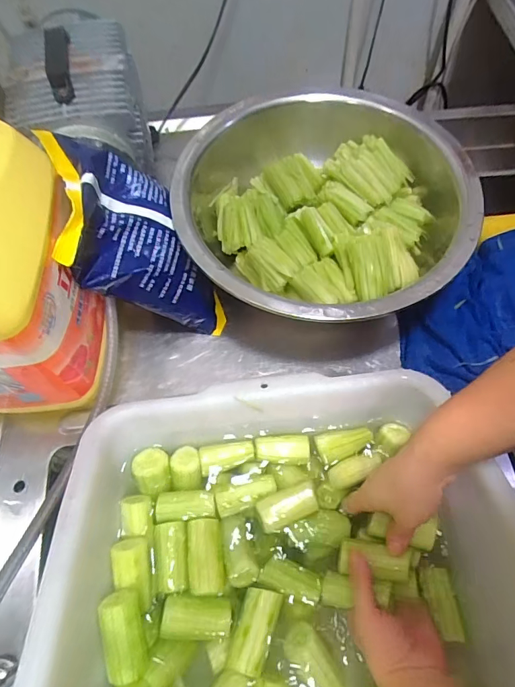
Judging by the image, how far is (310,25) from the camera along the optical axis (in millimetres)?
813

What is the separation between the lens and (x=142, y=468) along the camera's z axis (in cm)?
44.7

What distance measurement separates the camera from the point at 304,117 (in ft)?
1.880

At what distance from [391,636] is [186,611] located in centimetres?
18.5

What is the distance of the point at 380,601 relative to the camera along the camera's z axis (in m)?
0.391

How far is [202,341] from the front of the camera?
0.510m

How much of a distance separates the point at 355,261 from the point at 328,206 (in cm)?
10.1

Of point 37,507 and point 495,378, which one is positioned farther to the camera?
point 37,507

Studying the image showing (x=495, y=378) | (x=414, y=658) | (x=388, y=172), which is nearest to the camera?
(x=495, y=378)

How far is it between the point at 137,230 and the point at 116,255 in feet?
0.118

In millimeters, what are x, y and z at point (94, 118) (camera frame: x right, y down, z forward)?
(-175, -242, 458)

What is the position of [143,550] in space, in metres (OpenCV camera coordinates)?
(-0.110, 0.200, 0.412)

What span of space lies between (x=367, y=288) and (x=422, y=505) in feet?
0.720

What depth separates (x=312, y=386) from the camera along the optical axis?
45.0 centimetres

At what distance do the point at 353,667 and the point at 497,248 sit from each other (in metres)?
0.501

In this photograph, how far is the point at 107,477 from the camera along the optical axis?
425 mm

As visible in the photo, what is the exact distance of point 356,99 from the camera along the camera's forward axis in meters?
0.549

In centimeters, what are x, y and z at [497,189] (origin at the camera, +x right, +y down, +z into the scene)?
(37.1, -23.9, 65.8)

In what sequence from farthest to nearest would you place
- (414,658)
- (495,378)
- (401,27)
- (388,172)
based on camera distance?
1. (401,27)
2. (388,172)
3. (414,658)
4. (495,378)

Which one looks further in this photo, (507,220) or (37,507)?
(507,220)

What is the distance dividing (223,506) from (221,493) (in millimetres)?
13

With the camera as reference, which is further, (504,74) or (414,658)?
(504,74)

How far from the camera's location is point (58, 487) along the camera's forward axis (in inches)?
17.26
